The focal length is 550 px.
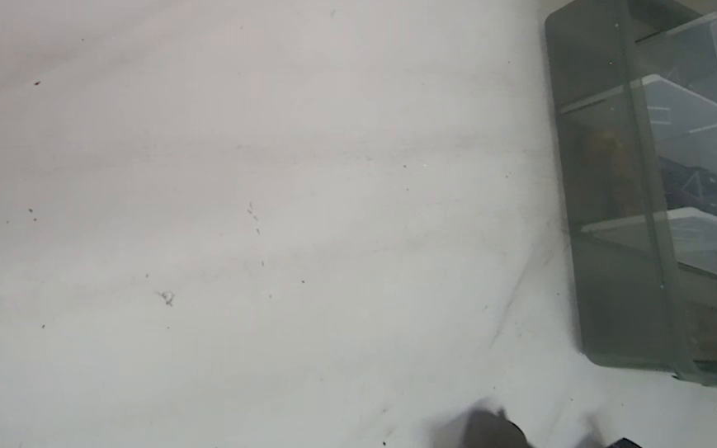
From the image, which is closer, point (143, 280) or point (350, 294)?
point (143, 280)

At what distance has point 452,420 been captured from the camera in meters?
0.277

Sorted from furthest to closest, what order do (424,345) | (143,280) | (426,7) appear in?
(426,7) → (424,345) → (143,280)

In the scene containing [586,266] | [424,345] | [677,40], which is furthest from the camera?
[677,40]

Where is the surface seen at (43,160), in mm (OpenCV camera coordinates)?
(-110, -19, 175)

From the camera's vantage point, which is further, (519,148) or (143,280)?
(519,148)

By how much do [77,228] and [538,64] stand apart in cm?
29.1

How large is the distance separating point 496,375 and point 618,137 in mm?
131

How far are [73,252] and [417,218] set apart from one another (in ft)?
0.535

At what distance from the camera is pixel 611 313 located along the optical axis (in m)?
0.326

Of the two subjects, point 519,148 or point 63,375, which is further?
point 519,148

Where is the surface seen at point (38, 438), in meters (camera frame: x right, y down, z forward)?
(-0.100, 0.064, 0.165)

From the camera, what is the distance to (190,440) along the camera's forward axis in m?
0.198

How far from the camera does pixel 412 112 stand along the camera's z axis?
0.970ft

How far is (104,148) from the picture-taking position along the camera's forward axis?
190mm

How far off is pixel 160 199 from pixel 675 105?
277 mm

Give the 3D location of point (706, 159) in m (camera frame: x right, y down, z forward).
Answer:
(0.183, -0.038, 0.377)

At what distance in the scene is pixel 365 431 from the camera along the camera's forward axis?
246 mm

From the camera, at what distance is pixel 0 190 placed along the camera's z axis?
0.539 feet

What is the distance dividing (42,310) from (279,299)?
9.3 cm

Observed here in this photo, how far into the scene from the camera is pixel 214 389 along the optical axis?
0.207m

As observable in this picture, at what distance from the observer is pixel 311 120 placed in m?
0.255

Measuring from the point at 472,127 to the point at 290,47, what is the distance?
0.114 metres
